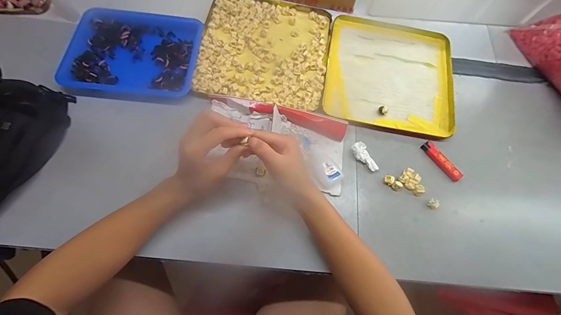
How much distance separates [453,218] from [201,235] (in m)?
0.391

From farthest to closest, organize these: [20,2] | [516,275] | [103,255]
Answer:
[20,2] → [516,275] → [103,255]

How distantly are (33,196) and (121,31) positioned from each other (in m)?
0.308

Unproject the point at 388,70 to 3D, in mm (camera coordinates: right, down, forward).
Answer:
(210, -170, 501)

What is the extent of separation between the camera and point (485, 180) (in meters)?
0.435

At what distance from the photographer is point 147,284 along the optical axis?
49.0 centimetres

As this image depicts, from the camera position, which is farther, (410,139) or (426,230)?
(410,139)

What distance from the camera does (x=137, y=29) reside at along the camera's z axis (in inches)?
19.01

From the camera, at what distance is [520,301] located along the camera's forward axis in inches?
30.46

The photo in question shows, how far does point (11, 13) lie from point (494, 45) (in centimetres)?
95.3

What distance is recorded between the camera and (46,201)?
0.376m

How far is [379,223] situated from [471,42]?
45.1 centimetres

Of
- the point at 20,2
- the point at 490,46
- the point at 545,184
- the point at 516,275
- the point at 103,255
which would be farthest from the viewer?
the point at 490,46

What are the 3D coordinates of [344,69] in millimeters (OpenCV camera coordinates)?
(123, -169, 495)

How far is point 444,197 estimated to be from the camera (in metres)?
0.421

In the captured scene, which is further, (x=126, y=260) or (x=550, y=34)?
(x=550, y=34)

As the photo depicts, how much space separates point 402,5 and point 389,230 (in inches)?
17.58

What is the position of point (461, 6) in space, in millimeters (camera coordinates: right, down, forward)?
(366, -306, 523)

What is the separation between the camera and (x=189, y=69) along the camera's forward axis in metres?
0.449

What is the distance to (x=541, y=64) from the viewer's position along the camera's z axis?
50.7cm

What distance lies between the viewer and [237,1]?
51.3 cm

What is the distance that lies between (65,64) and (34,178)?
191 mm

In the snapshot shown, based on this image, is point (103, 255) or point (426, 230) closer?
point (103, 255)
